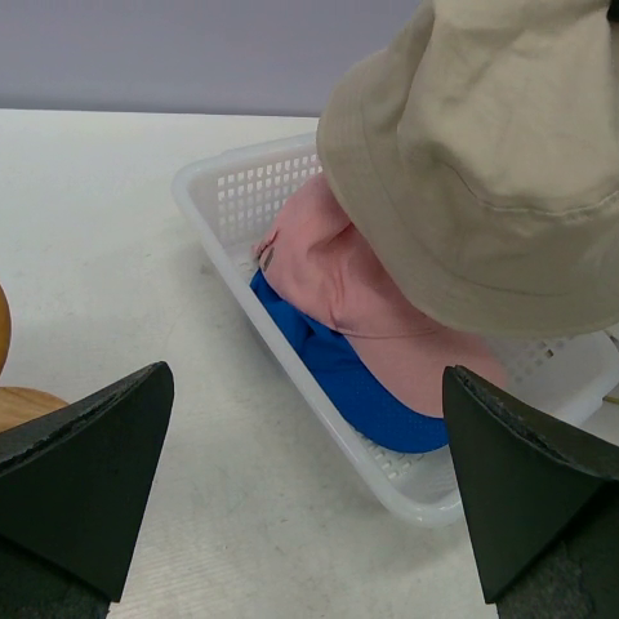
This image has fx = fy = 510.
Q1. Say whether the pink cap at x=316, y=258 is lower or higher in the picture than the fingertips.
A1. The pink cap at x=316, y=258 is higher in the picture.

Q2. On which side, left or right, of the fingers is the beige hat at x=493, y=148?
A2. My answer: right.

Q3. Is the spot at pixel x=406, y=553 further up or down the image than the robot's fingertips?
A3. The spot at pixel x=406, y=553 is further down in the image.

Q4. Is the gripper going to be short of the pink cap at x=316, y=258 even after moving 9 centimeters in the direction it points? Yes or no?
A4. yes

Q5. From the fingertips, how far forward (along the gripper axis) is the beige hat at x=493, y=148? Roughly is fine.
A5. Around 0.15 meters forward.

